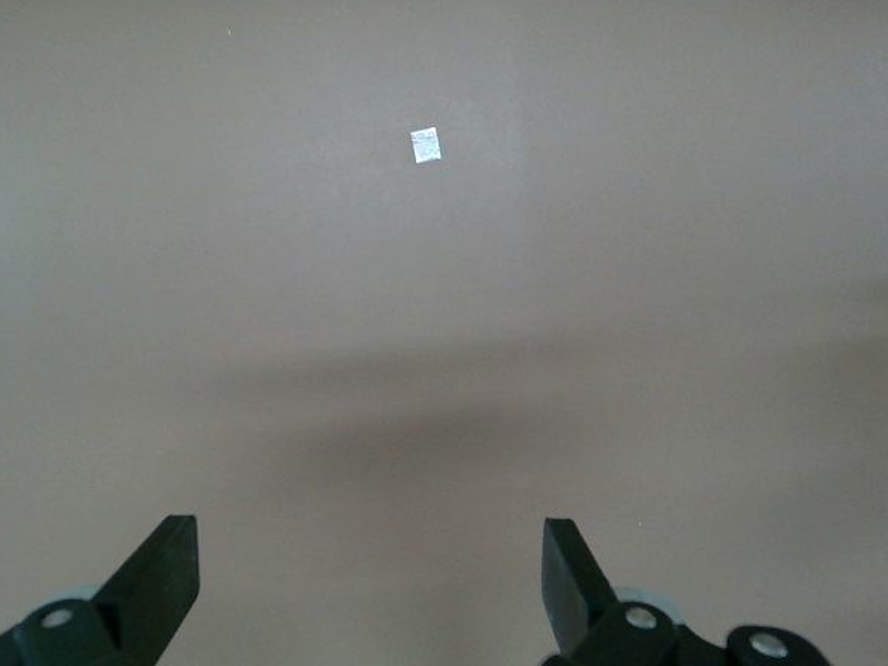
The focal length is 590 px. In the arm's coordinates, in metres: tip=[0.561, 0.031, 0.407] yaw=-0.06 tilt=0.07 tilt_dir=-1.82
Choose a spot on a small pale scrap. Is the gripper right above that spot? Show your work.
Small pale scrap: at (425, 143)
Where the gripper would land: (403, 308)
Error right in the image ≈ 0.024 m
Error up in the image ≈ 0.157 m
Image right, in the arm's axes = (cos(yaw), sin(yaw)) = (cos(-0.06), sin(-0.06)) = (0.998, -0.060)
Image up, in the arm's axes = (-sin(yaw), cos(yaw)) = (0.060, 0.998)
Move = error right · image right + error up · image up = 0.024 · (0.998, -0.060) + 0.157 · (0.060, 0.998) = (0.033, 0.155) m
New position = tip + move = (0.561, 0.031) + (0.033, 0.155) = (0.594, 0.186) m
Distance to move = √(0.033² + 0.155²) = 0.158 m
Lined up (within 0.02 m)? 0.158 ≥ 0.02, so no
